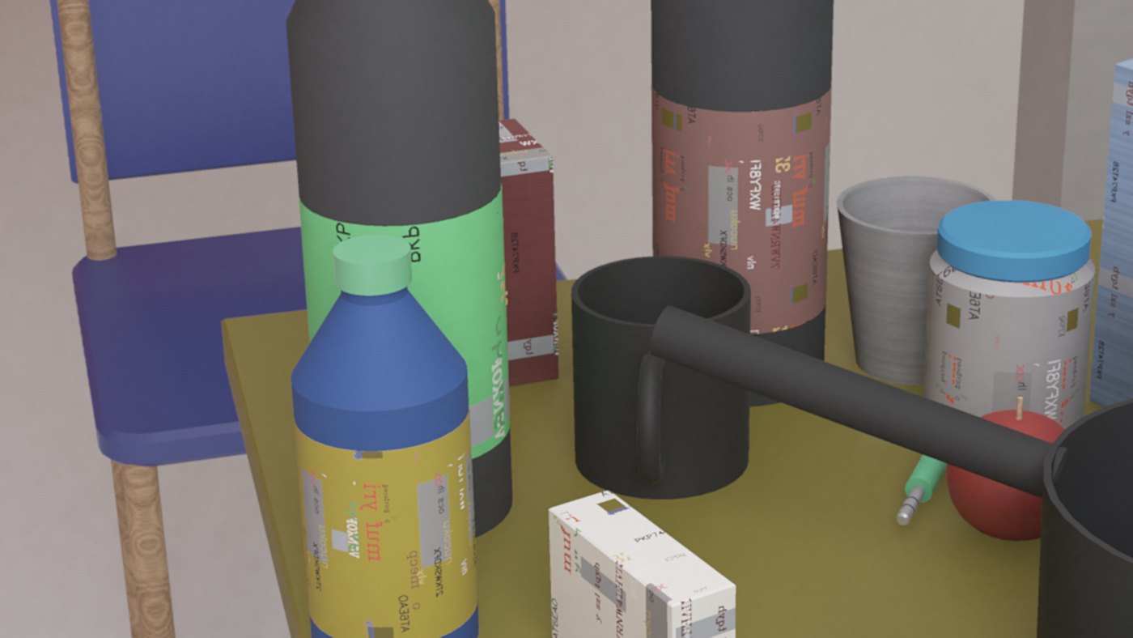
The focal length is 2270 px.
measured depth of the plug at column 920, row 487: 40.8 inches
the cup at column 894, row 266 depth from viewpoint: 44.2 inches
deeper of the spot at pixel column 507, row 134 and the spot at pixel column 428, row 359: the spot at pixel column 507, row 134
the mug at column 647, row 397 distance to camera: 39.2 inches
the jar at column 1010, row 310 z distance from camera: 41.3 inches
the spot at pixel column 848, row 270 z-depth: 45.3 inches
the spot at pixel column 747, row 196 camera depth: 42.9 inches
